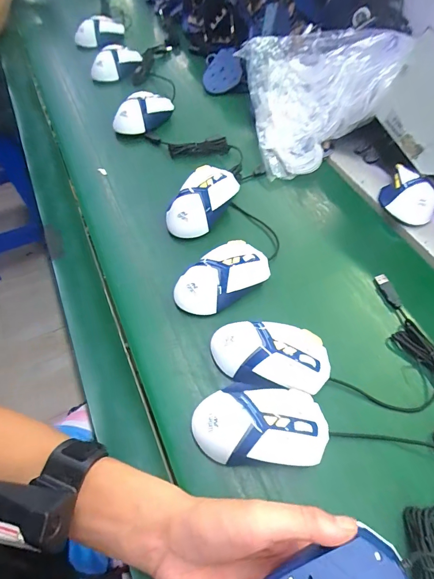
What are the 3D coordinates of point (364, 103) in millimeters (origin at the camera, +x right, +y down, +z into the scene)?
(238, -301, 535)

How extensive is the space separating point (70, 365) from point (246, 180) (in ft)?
3.211

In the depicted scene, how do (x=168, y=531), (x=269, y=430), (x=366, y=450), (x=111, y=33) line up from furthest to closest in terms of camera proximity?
1. (x=111, y=33)
2. (x=366, y=450)
3. (x=269, y=430)
4. (x=168, y=531)

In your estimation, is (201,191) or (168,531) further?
(201,191)

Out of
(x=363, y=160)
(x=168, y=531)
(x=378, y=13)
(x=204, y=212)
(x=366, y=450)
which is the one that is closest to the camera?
(x=168, y=531)

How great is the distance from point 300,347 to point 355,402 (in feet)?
0.263

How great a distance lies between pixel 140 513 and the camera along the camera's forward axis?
24.1 centimetres

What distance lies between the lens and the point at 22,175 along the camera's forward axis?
54.44 inches

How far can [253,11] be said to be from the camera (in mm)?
801

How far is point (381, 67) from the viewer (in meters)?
0.527

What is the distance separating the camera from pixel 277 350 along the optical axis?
0.329 metres

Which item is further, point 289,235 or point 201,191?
point 289,235

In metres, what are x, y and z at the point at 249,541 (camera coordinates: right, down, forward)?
(0.020, 0.159, 0.209)

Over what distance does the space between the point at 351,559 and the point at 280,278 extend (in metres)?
0.303

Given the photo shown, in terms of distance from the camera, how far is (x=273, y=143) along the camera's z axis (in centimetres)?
57.9

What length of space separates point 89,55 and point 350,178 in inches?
36.67

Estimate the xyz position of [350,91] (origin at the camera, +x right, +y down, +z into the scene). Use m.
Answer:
(0.218, -0.324, 0.542)

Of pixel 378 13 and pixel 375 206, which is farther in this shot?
pixel 378 13

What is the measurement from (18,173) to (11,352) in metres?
0.764

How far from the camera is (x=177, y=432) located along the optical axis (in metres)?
0.321

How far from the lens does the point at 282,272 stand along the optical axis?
45.8cm

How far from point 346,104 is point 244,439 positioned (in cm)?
54.3

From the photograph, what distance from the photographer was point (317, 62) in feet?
2.116
